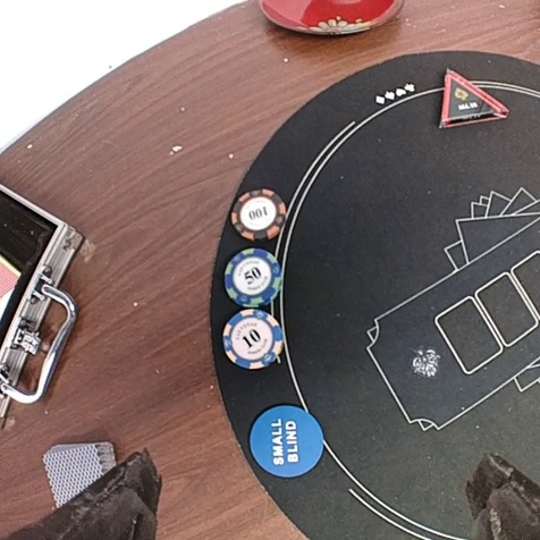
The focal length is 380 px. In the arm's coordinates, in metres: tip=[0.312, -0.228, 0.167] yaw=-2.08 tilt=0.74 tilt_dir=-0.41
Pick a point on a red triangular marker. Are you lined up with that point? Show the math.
Red triangular marker: pixel (466, 102)
Where the gripper would land if it went straight down: (334, 435)
Offset right in the image ≈ 0.123 m
Offset up in the image ≈ 0.261 m
Image right, in the arm's axes = (cos(yaw), sin(yaw)) = (cos(-2.08), sin(-2.08)) = (-0.487, -0.873)
Image up, in the arm's axes = (-sin(yaw), cos(yaw)) = (0.873, -0.487)
Move = offset right · image right + offset up · image up = 0.123 · (-0.487, -0.873) + 0.261 · (0.873, -0.487) = (0.168, -0.234) m
New position = tip + move = (0.312, -0.228) + (0.168, -0.234) = (0.480, -0.462) m
Distance to move = √(0.168² + (-0.234)²) = 0.288 m
Lined up (within 0.02 m)? 0.288 ≥ 0.02, so no
